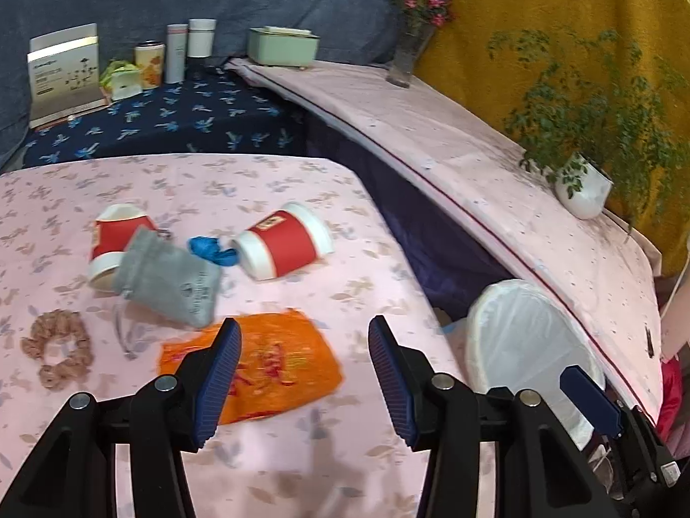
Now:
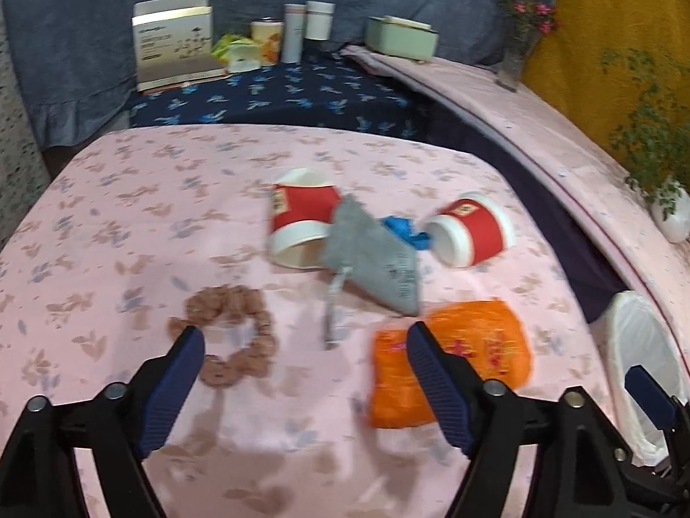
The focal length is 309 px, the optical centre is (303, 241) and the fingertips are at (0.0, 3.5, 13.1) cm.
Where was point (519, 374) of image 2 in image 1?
[314, 384]
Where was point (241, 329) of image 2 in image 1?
[68, 345]
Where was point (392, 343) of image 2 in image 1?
[173, 355]
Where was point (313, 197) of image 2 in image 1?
[126, 228]
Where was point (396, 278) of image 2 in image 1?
[191, 295]
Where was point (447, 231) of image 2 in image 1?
[242, 248]
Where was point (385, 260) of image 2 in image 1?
[182, 280]
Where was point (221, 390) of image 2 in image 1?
[51, 392]
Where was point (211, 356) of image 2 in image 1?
[46, 366]
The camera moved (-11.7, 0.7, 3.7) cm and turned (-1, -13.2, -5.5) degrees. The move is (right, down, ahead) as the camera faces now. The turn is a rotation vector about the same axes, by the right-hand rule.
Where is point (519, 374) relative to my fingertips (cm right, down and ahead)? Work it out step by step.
Match in image 1: (314, 384)
Lens distortion: too large to triangulate
Depth by eye ~ 17.6 cm
Right of the camera ~ 16.4 cm
Down from the camera ~ 10.0 cm
From the fingertips = (right, down, depth) - fingertips = (16.4, 10.0, 17.6) - (0.0, 3.5, 13.1) = (16.4, 6.5, 4.5) cm
Between the fingers? no
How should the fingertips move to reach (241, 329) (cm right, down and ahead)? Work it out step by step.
Match in image 1: (68, 345)
Lens distortion: too large to triangulate
Depth by eye ~ 20.9 cm
Right of the camera ~ -4.4 cm
Down from the camera ~ 6.2 cm
From the fingertips = (right, down, depth) - fingertips = (-4.4, 6.2, 20.9) - (0.0, 3.5, 13.1) = (-4.4, 2.7, 7.8) cm
Between the fingers? no
